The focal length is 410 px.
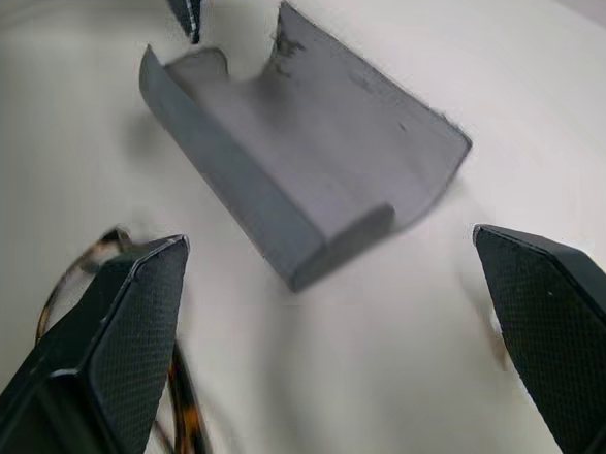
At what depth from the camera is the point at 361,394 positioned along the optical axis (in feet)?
0.52

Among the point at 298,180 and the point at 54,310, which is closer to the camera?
the point at 54,310

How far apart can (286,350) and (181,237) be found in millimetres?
86

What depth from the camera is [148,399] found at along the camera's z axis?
2.83 inches

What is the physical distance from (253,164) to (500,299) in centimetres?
11.7

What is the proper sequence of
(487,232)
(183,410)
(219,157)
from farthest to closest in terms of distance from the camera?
1. (219,157)
2. (183,410)
3. (487,232)

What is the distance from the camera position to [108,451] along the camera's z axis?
62mm

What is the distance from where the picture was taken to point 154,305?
7.7 cm

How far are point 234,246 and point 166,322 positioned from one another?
11.2 centimetres

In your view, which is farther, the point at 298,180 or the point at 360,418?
the point at 298,180

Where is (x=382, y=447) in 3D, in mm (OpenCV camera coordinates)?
(28, 79, 146)

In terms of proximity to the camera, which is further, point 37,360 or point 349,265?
point 349,265

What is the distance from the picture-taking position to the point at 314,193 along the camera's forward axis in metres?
0.23

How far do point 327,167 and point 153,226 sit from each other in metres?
0.10

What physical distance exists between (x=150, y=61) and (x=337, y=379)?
185 millimetres

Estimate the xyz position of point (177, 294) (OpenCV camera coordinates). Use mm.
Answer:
(-29, 15, 91)

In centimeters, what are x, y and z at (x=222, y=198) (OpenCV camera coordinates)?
(-3.7, -1.3, 18.8)

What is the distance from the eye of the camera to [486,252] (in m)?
0.10

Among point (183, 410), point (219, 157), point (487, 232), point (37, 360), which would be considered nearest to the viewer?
point (37, 360)

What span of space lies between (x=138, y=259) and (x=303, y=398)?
0.10 m

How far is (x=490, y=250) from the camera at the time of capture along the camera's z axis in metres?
0.10

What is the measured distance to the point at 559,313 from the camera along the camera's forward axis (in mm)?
71

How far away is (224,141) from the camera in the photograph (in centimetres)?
18.6
